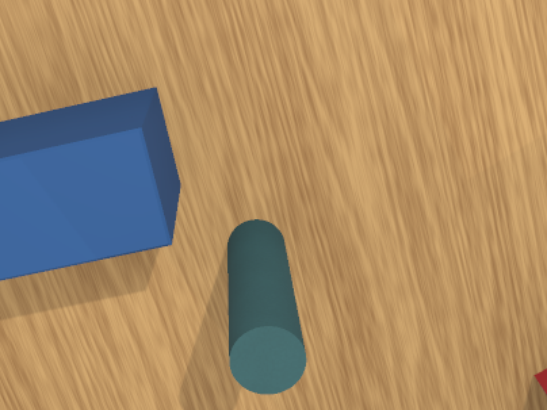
* **the spot at pixel (450, 298) vs the box near (44, 192) depth delta:** 7.9 cm
* **the cylinder near (263, 310) depth estimate:** 22.5 cm
* **the cylinder near (263, 310) to the box near (44, 192) dist:** 6.5 cm
* **depth to the spot at pixel (534, 176):** 29.3 cm
* **the spot at pixel (274, 188) z distance from camera:** 28.9 cm
* **the spot at pixel (446, 156) / the spot at pixel (400, 318) distance:** 5.9 cm
* **range the spot at pixel (325, 114) to the spot at pixel (274, 188):** 3.0 cm
